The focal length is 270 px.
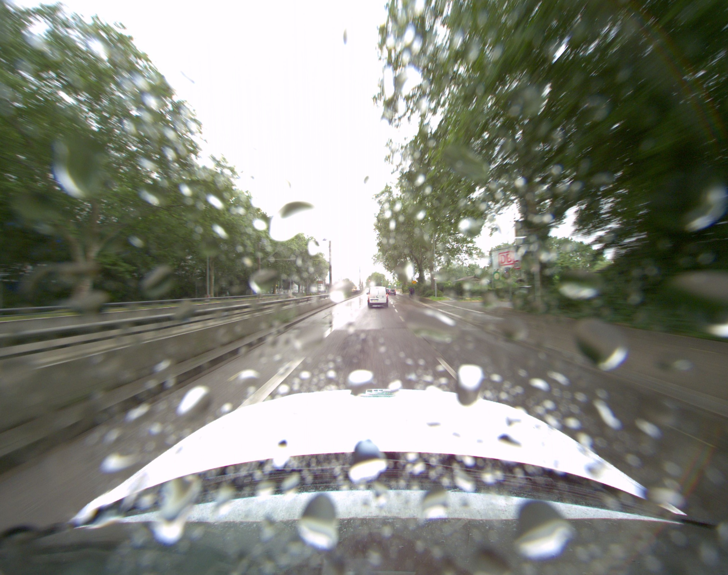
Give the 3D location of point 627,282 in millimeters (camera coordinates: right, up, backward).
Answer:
(9056, 113, -9559)

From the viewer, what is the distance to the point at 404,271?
221 feet

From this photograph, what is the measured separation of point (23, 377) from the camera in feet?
29.9

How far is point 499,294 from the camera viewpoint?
100 ft

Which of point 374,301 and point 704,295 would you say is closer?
point 704,295

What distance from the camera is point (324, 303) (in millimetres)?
23858

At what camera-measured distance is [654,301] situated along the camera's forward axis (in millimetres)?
8817

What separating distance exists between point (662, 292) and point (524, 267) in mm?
7681

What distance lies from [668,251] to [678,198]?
5.13 ft

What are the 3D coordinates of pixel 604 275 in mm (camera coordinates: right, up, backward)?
(9283, 415, -10734)

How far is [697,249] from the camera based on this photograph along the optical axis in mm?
7519

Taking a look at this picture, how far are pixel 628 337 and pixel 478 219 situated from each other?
6.99 meters

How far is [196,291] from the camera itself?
2111 inches

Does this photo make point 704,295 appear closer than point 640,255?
Yes

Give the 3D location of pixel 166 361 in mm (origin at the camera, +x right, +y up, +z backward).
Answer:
(-3694, -1351, -4954)

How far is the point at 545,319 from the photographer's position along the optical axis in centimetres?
1165

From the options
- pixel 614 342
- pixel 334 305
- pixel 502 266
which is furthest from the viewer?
pixel 502 266

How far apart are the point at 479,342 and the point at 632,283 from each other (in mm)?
6145

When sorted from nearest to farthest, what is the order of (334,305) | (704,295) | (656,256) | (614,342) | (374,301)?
(614,342), (704,295), (656,256), (374,301), (334,305)

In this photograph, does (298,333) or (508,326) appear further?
(508,326)

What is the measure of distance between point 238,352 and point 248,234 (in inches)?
1655

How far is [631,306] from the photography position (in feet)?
30.8

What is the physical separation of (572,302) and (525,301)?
316cm
